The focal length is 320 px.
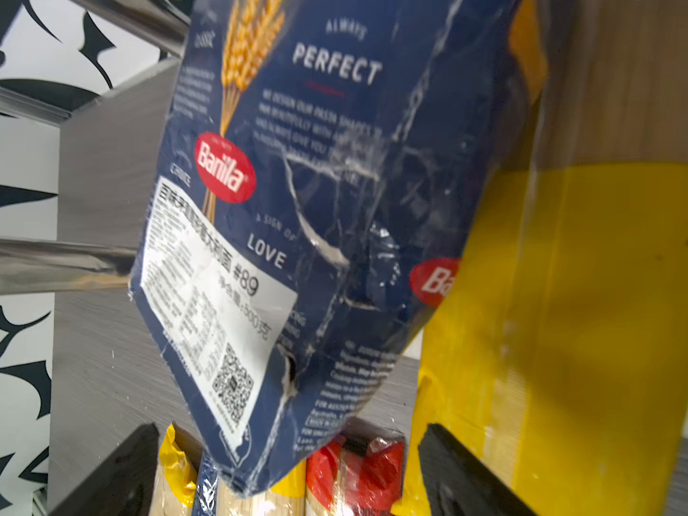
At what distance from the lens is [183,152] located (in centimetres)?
13.7

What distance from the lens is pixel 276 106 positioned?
9.9 centimetres

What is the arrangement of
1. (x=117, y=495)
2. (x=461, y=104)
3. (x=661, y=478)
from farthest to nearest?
(x=661, y=478)
(x=461, y=104)
(x=117, y=495)

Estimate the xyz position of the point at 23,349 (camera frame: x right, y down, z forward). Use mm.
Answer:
(-644, 174, 545)

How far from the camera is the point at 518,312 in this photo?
0.404 feet

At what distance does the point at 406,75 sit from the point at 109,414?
1.860ft

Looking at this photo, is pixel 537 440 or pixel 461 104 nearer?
pixel 461 104

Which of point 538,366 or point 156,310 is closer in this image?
point 538,366

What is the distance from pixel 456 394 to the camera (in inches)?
5.26

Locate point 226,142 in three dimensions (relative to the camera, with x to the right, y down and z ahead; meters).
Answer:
(-0.044, -0.040, 0.113)

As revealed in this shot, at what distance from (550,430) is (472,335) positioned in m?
0.034

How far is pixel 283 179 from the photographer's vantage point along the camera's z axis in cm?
9.6

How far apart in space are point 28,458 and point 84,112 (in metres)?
0.661

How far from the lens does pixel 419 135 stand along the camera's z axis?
82 mm

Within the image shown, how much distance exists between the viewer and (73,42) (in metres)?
0.382

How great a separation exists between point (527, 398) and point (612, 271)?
0.046 meters

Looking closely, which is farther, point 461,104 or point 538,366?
point 538,366

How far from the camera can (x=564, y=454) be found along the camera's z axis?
0.115 m

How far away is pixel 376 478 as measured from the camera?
228mm

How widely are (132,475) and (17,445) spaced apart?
828 mm

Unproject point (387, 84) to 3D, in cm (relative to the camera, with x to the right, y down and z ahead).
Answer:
(1.0, -4.1, 8.3)

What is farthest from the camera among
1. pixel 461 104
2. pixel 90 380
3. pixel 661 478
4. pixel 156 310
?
pixel 90 380

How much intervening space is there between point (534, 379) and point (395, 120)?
0.094 meters
